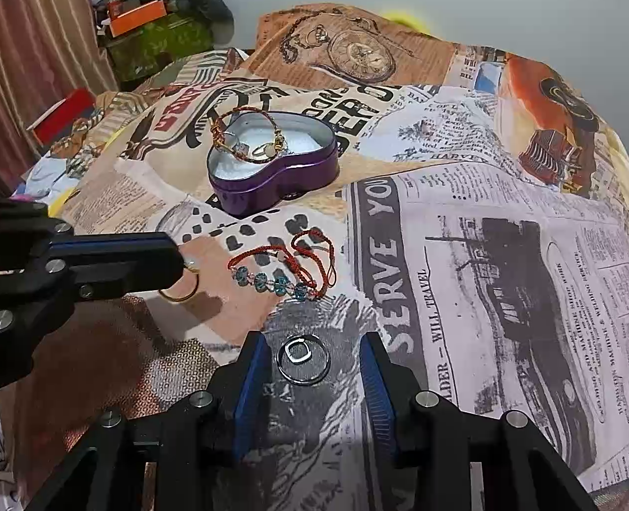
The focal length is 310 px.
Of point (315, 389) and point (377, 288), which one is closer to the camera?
point (315, 389)

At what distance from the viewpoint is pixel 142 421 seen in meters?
0.066

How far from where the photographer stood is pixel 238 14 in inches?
48.48

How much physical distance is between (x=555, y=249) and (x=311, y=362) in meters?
0.195

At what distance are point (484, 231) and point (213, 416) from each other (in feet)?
0.588

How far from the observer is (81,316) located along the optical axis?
124 mm

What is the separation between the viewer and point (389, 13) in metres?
0.997

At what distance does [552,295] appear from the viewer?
0.502 ft

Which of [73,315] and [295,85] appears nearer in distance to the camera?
[73,315]

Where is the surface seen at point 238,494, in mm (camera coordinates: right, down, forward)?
(-25, 79, 76)

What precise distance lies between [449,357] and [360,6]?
1.468 metres

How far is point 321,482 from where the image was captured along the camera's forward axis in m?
0.083

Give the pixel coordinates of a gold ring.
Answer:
(180,285)

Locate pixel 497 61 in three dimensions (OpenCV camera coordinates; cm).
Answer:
(42.0, -44.8, 50.4)

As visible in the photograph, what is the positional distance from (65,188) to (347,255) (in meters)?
0.733

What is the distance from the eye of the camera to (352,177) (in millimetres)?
237

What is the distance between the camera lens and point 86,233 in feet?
0.677

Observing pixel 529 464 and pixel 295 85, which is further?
pixel 295 85
